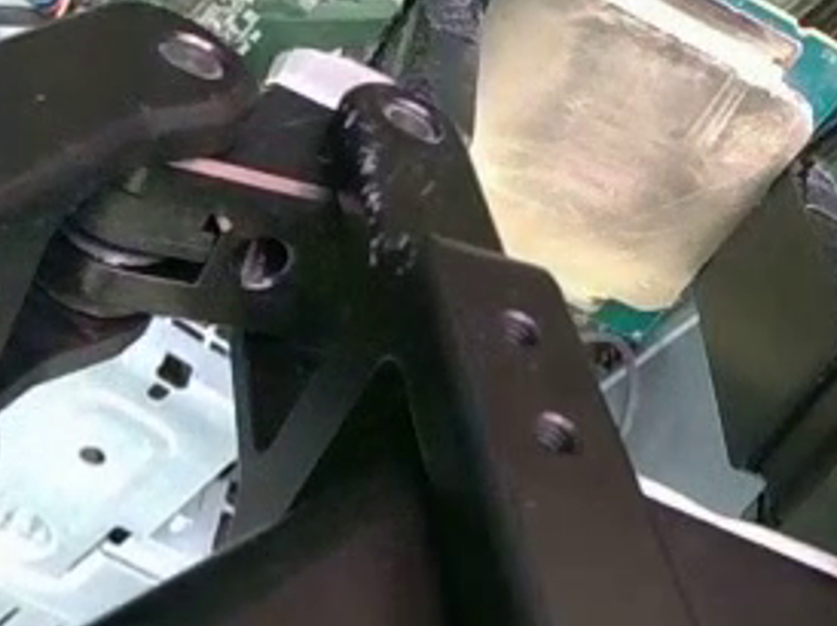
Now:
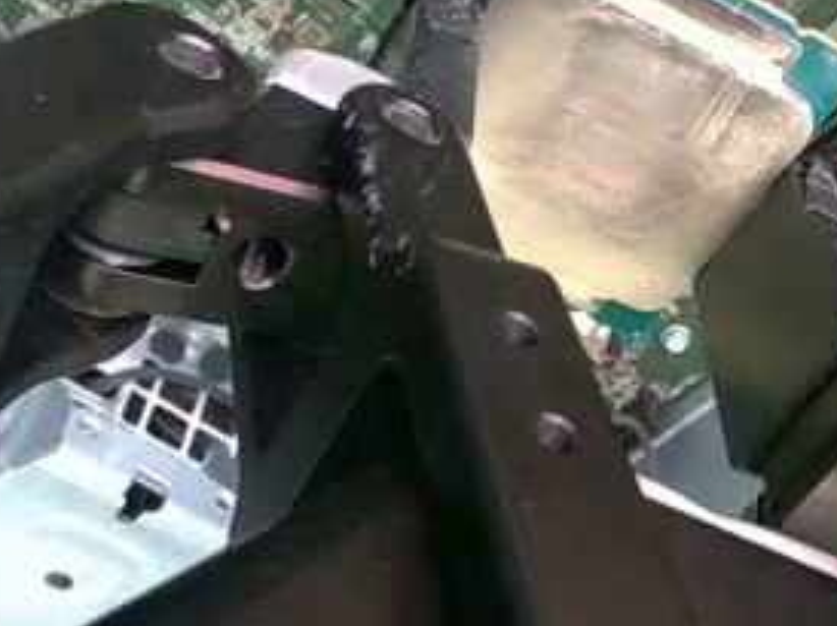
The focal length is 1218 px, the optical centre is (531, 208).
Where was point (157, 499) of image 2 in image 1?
[187, 373]
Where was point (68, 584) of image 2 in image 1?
[101, 459]
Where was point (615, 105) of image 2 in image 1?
moved
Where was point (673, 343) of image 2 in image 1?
hidden
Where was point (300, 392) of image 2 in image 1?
on the gripper
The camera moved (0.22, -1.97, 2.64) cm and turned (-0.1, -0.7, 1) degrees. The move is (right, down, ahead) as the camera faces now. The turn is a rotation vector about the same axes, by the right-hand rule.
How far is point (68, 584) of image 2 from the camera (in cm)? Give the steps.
Same point in image 1: (101, 459)
Lens distortion: small
With the camera's turn undone = (101, 459) rotated by (0.1, 0.7, -1) degrees = (122, 463)
Disparity in y = 463 - 584 = -121 px
Pixels from centre = 463 - 208 = 255 px
Depth = (focal length · move down - pixels from centre · move ahead) / disparity = (1218 · (-1.97) - 255 · 2.64) / (-121) = (-2399.46 - 673.2) / (-121) = -3072.66 / (-121) = 25.4 cm
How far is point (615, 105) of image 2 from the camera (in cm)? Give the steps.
Same point in image 1: it moved, so can't triangulate
Depth ≈ 14.4 cm
